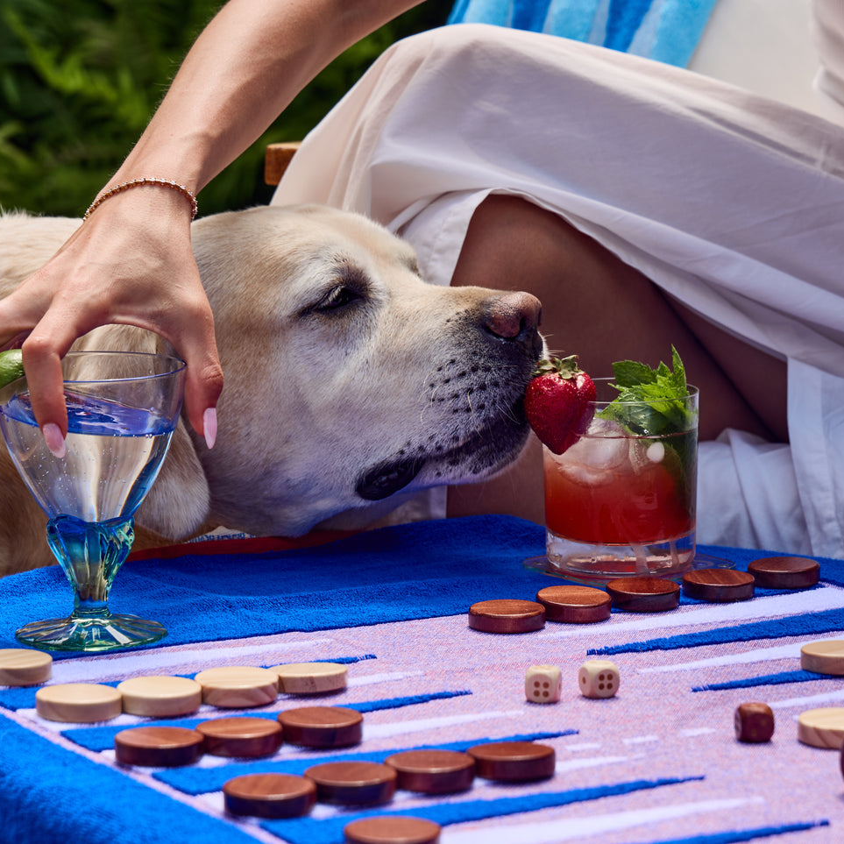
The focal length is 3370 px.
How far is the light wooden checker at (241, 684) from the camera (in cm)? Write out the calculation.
Endpoints: (195, 679), (278, 679)
Actual size ≈ 3.5 cm
Size in the image = 278 - 195 = 83 px
Distance = focal length × actual size / size in the image = 3370 × 3.5 / 83 = 142.1 cm
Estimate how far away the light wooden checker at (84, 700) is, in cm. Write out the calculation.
Endpoints: (35, 703), (122, 703)
Actual size ≈ 3.6 cm
Size in the image = 122 - 35 = 87 px
Distance = focal length × actual size / size in the image = 3370 × 3.6 / 87 = 139.4 cm
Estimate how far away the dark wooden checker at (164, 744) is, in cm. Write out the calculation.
Endpoints: (114, 746), (202, 746)
Actual size ≈ 3.5 cm
Size in the image = 202 - 114 = 88 px
Distance = focal length × actual size / size in the image = 3370 × 3.5 / 88 = 134.0 cm
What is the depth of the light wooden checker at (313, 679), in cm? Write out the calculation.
Endpoints: (269, 670), (346, 666)
Actual size ≈ 3.3 cm
Size in the image = √((346 - 269)² + (670 - 666)²) = 77 px
Distance = focal length × actual size / size in the image = 3370 × 3.3 / 77 = 144.4 cm
